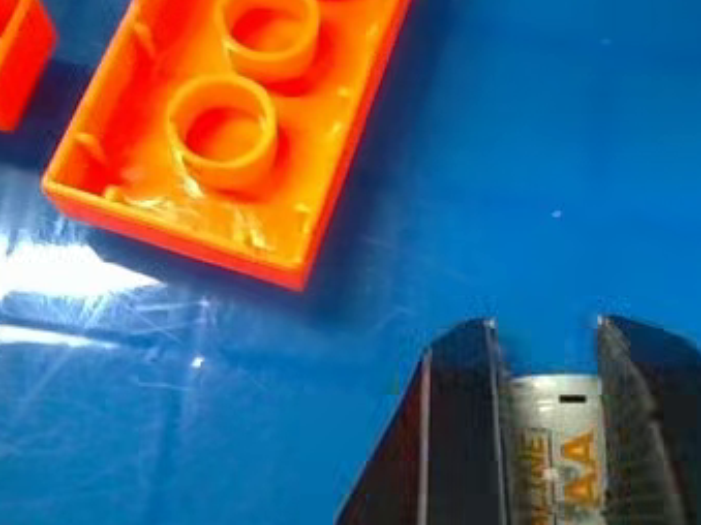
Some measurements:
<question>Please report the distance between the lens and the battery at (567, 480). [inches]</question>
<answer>3.5 in from the camera.</answer>
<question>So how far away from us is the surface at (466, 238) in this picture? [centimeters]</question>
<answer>That's 11.5 cm.</answer>
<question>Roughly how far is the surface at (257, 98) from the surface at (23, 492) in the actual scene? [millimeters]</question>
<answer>About 58 mm.</answer>
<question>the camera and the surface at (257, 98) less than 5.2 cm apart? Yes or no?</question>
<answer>no</answer>
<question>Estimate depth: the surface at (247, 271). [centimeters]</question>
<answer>It's 10.8 cm away.</answer>
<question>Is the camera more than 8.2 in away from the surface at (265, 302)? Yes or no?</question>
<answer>no</answer>
